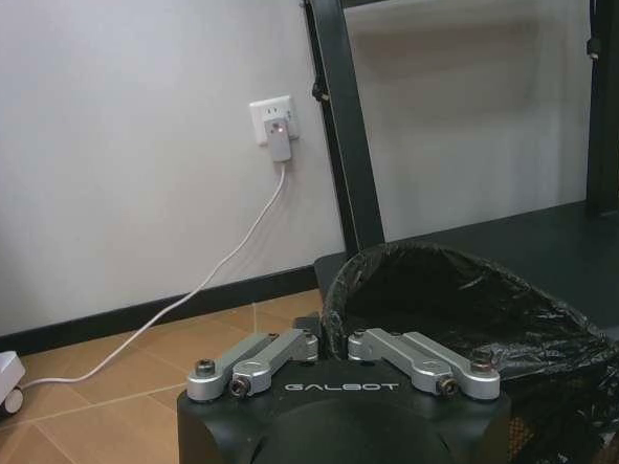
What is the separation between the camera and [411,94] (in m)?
0.853

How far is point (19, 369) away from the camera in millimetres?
746

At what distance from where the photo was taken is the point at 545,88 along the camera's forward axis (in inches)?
34.87

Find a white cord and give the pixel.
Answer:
(185,299)

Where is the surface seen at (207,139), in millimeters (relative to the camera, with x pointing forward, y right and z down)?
(827, -204, -185)

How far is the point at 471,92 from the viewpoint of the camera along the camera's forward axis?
868 mm

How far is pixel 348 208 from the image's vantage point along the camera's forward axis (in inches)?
30.86

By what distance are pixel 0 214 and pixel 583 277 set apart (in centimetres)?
108.4

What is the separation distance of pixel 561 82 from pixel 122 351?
1.106 meters

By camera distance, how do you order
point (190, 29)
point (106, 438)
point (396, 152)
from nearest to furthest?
1. point (106, 438)
2. point (190, 29)
3. point (396, 152)

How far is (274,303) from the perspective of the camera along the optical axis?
0.945 metres

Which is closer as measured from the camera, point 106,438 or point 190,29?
point 106,438

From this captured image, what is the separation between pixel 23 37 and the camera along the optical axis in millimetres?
723

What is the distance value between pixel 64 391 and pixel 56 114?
52.7 cm

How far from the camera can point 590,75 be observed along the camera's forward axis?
0.889 meters

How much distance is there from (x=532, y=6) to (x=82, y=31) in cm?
86.9

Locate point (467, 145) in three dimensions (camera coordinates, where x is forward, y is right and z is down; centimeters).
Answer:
(90.8, 34.9, -19.2)

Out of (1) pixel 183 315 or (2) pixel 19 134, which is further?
(1) pixel 183 315
